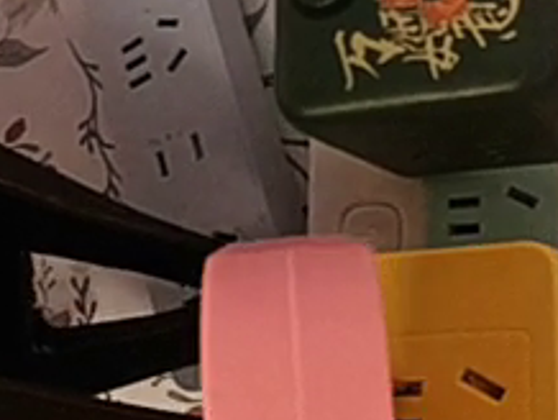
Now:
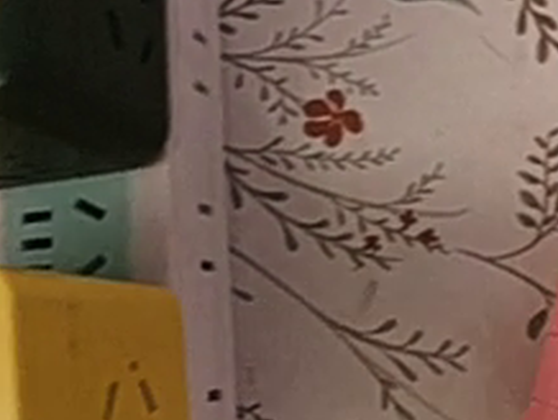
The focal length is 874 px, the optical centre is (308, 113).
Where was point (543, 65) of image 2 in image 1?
out of view
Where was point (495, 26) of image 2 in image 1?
out of view
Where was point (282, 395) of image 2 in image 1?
out of view
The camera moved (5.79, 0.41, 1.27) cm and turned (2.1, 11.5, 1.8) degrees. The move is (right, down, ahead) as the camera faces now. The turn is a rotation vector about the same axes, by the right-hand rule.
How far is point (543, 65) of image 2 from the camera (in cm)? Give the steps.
Same point in image 1: out of view, so can't triangulate
Depth by eye ~ 19.8 cm
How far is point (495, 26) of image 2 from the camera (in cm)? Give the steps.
Same point in image 1: out of view, so can't triangulate
Depth by eye ~ 20.4 cm
